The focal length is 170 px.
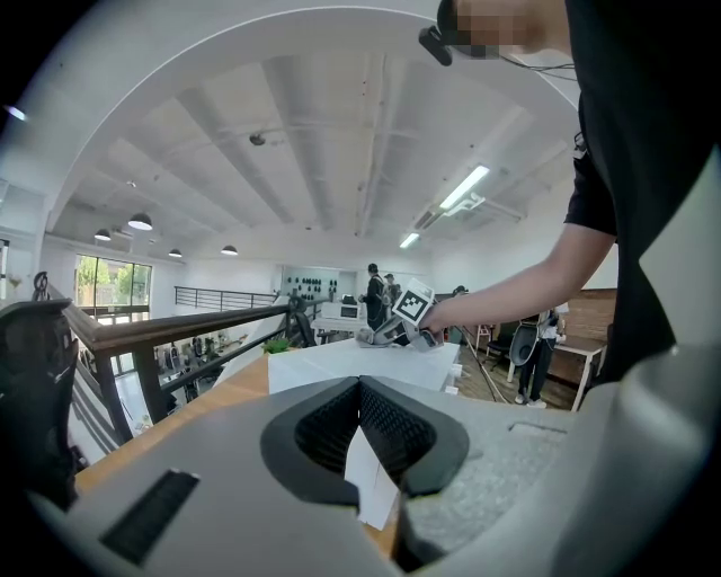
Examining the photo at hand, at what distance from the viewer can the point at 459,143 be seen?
189.5cm

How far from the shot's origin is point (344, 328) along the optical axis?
2.554 m

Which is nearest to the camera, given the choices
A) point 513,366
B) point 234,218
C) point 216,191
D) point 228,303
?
point 513,366

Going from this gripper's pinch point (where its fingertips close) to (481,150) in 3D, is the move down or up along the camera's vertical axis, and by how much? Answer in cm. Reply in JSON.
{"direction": "up", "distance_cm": 219.0}

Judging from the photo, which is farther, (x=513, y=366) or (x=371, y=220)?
(x=371, y=220)

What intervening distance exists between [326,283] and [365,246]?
1949mm

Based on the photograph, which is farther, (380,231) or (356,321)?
(380,231)

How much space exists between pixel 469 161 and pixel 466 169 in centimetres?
15.1

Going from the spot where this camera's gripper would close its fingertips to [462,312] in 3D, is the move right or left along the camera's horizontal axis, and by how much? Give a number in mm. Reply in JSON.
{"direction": "right", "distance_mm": 217}

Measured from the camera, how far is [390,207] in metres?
4.229

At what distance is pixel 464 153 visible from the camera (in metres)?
2.044

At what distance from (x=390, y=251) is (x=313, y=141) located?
4.219 m

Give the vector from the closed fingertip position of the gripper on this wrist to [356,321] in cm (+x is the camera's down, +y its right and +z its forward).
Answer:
(43.5, -7.5, 255.2)

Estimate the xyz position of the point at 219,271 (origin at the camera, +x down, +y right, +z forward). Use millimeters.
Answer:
(-781, -5537, 5535)

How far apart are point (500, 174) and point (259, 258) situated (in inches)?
278.90

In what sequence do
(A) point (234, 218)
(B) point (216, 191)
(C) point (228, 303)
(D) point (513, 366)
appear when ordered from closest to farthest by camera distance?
1. (D) point (513, 366)
2. (B) point (216, 191)
3. (A) point (234, 218)
4. (C) point (228, 303)

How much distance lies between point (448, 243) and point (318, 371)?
584.3cm

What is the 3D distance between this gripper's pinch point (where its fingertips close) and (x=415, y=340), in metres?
0.303

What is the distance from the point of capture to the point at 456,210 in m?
2.745

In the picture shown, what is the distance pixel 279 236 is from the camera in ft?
18.820

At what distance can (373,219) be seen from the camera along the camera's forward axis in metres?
4.991

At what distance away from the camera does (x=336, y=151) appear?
8.233ft

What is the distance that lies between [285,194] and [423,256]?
4880 millimetres

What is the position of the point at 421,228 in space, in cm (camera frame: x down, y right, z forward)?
(-148.8, 144.6, 377.7)

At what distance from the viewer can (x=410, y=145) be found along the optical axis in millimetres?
2182

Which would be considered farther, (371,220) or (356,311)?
(371,220)

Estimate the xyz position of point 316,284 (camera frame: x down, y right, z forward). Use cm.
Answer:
(-23.3, -163.4, 610.0)
